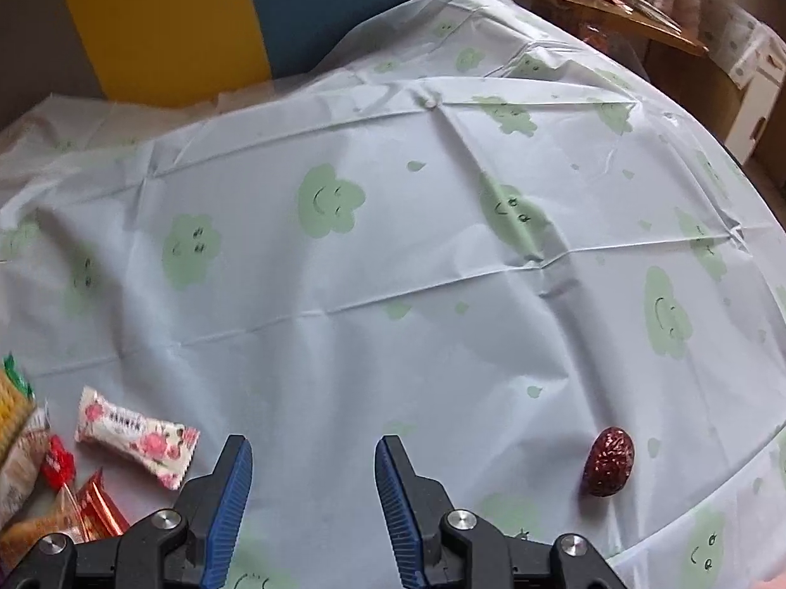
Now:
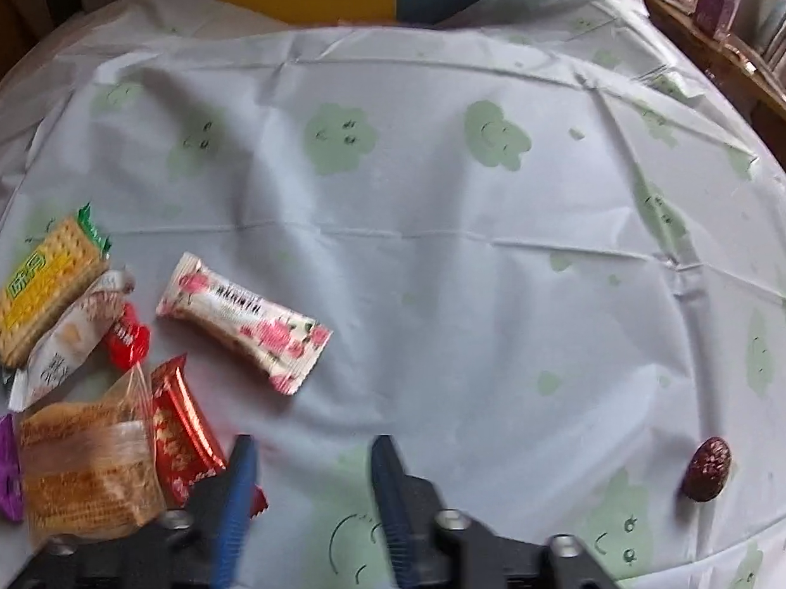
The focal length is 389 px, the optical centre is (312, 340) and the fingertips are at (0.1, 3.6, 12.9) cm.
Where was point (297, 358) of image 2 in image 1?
[175, 459]
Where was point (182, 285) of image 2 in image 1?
[87, 415]
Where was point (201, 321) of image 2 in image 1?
[103, 443]
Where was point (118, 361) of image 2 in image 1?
[54, 484]
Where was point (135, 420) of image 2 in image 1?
[73, 527]
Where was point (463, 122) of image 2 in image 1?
[298, 197]
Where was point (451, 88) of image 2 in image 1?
[287, 164]
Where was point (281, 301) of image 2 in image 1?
[156, 415]
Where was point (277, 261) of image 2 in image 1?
[151, 380]
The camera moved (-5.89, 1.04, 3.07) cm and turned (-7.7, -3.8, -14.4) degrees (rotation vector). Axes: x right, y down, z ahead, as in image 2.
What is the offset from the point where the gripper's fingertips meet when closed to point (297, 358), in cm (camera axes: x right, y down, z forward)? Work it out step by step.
Same point in image 1: (175, 459)
Lens distortion: too large to triangulate
Depth ≈ 15.8 cm
Right of the camera = (x - centre x) × depth / focal length = (297 - 312) × 15.8 / 389 = -0.6 cm
Down from the camera = (y - centre y) × depth / focal length = (358 - 340) × 15.8 / 389 = 0.7 cm
From the fingertips = (right, down, depth) - fingertips = (-0.6, 0.7, 15.8) - (0.1, 3.6, 12.9) = (-0.7, -2.9, 2.9) cm
If I closed now, would that point be between the fingertips? no
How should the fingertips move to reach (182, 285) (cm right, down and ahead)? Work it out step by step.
Same point in image 1: (87, 415)
Lens distortion: too large to triangulate
Depth ≈ 17.5 cm
Right of the camera ≈ -6.1 cm
Down from the camera ≈ -2.6 cm
From the fingertips = (right, down, depth) - fingertips = (-6.1, -2.6, 17.5) - (0.1, 3.6, 12.9) = (-6.2, -6.2, 4.6) cm
If I closed now, would that point be between the fingertips? no
